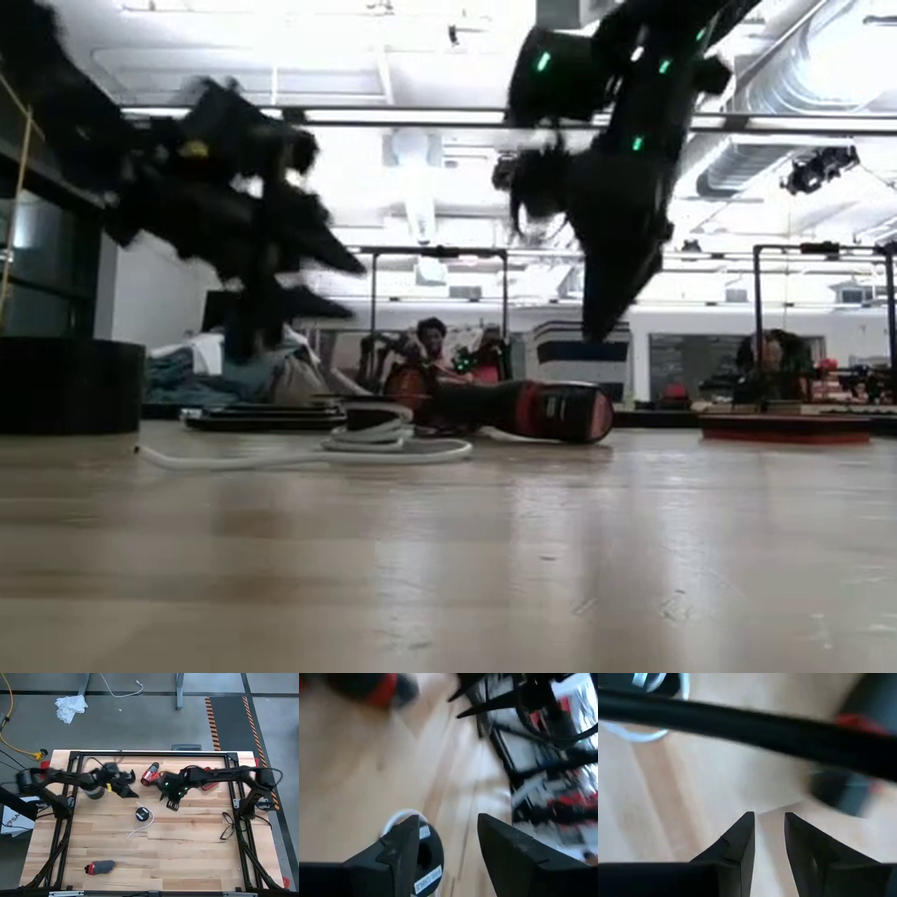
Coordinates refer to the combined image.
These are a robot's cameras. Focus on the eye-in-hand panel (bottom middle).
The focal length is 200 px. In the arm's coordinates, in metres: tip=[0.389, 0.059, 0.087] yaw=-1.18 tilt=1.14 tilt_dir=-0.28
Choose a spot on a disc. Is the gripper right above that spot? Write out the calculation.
Disc: at (428, 856)
Spot straight below the gripper: (344, 841)
Gap right in the image ≈ 0.069 m
Gap up in the image ≈ -0.008 m
Image right, in the arm's axes = (cos(yaw), sin(yaw)) = (cos(-1.18), sin(-1.18)) = (0.381, -0.925)
Image up, in the arm's axes = (-sin(yaw), cos(yaw)) = (0.925, 0.381)
Move = gap right × image right + gap up × image up = 0.069 × (0.381, -0.925) + (-0.008) × (0.925, 0.381) = (0.019, -0.067) m
Target = tip + move = (0.389, 0.059) + (0.019, -0.067) = (0.408, -0.008) m
Distance to move = √(0.019² + (-0.067)²) = 0.070 m
Lined up (within 0.02 m)? 0.070 ≥ 0.02, so no
